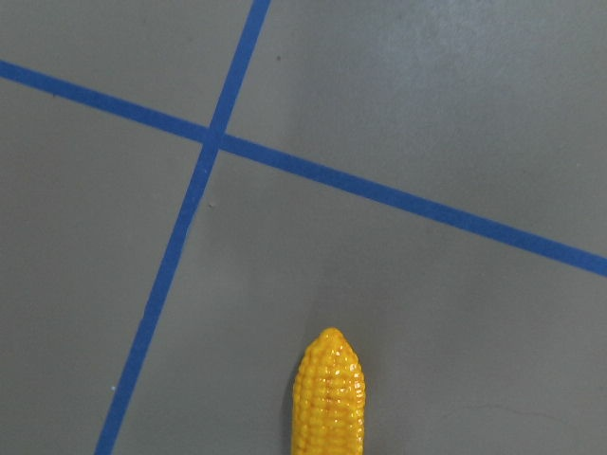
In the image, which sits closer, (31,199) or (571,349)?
(571,349)

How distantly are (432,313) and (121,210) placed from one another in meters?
0.190

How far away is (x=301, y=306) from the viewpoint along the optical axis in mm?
253

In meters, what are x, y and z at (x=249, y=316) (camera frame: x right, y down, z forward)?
(-0.031, 0.052, 0.255)

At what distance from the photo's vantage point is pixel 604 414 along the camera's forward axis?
241mm

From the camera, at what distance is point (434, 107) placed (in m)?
0.249

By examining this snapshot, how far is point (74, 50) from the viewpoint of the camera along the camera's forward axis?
0.264 m

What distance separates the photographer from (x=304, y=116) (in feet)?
0.831

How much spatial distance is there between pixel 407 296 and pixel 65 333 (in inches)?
8.00

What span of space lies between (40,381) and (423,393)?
0.743 ft

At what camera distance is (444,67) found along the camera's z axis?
24.8cm

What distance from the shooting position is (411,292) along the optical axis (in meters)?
0.249

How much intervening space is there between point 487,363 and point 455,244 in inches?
2.73

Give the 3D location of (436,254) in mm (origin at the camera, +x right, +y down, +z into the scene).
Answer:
(75, 16, 248)

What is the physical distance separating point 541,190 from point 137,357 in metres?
0.252

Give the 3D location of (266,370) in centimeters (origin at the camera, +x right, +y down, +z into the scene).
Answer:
(-2.2, 8.4, 25.4)

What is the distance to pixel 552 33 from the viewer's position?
24.5 cm

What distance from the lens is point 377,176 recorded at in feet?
0.821

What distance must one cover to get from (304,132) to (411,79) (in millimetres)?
67
